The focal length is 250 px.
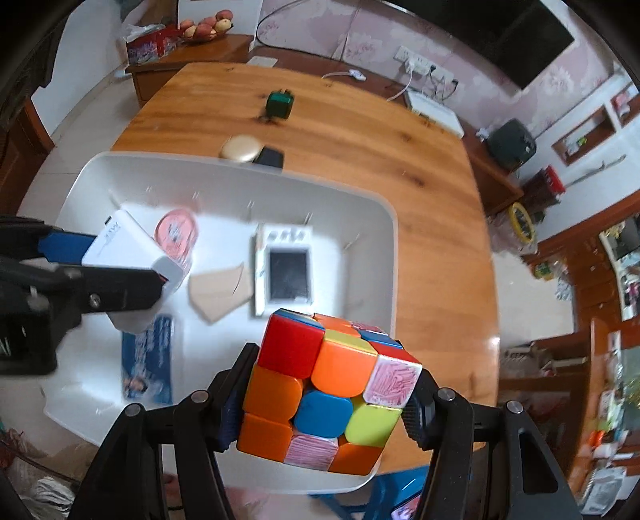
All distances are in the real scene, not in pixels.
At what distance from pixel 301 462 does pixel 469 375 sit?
0.297 metres

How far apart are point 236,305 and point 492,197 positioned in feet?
5.281

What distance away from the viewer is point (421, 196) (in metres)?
0.334

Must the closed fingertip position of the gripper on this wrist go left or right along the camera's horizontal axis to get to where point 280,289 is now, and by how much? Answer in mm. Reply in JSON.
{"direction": "left", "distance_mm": 39}

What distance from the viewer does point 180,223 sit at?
207 mm

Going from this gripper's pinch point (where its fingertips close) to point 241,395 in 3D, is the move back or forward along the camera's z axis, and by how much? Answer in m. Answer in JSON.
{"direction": "back", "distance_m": 0.049}

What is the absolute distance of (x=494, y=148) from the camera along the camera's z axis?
40.41 inches

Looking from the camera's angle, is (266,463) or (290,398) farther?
(266,463)

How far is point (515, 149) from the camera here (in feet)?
2.984

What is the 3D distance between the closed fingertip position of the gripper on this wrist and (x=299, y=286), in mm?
97

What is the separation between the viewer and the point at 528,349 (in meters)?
0.955

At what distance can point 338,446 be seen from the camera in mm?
73

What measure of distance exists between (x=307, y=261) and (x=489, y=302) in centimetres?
29.5

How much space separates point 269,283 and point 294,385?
14.7 cm

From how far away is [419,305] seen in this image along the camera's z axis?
0.919ft

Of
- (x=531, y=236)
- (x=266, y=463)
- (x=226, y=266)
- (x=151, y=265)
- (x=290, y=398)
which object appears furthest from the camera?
(x=531, y=236)

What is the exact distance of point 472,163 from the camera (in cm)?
101.3

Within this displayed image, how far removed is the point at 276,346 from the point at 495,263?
1.681 metres

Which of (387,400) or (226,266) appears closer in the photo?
(387,400)

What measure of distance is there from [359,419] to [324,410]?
0.041 feet

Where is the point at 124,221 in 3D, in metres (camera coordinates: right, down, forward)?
(-0.108, -0.033, 0.098)

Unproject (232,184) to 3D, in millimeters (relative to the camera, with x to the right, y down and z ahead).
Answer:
(-78, -84, 189)

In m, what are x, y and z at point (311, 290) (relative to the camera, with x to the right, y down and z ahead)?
(-0.011, 0.007, 0.219)

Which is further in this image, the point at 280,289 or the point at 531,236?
the point at 531,236

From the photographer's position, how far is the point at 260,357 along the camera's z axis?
72 mm

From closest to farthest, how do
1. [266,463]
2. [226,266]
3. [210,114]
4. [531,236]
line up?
[266,463] < [226,266] < [210,114] < [531,236]

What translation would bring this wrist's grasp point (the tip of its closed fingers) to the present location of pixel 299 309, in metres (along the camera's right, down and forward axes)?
(-0.022, -0.013, 0.083)
